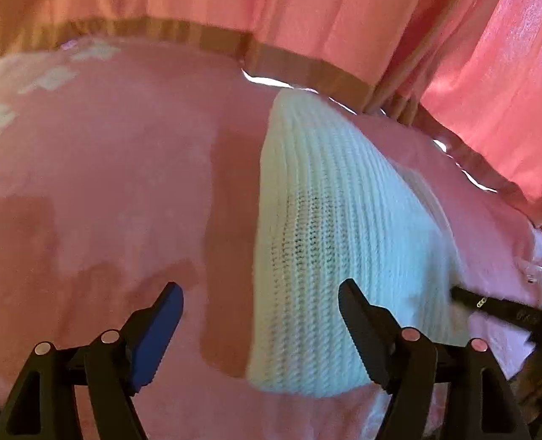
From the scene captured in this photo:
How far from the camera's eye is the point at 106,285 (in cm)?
16.6

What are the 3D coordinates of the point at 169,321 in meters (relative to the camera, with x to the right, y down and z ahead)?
(-0.039, 0.039, 0.090)

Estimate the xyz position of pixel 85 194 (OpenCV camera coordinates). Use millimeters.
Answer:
(-174, -23, 198)

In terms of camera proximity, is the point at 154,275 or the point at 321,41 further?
the point at 321,41

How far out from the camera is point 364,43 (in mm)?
411

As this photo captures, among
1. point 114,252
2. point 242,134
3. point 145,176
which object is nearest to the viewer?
point 114,252

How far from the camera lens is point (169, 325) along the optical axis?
0.089m

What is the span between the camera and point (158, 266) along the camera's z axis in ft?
0.627

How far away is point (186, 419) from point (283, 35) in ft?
1.793

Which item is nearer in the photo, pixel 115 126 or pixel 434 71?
pixel 115 126

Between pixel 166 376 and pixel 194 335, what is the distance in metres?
0.038

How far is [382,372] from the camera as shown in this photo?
0.216 feet

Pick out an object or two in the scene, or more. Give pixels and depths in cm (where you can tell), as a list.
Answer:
- pink fleece blanket (100, 193): 20.6 cm
- white knitted garment (323, 235)

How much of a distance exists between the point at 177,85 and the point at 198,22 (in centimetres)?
19.3

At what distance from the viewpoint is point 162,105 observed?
11.93 inches

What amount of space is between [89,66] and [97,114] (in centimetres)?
17.6

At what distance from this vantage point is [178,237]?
0.692ft

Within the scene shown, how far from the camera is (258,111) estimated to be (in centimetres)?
36.1
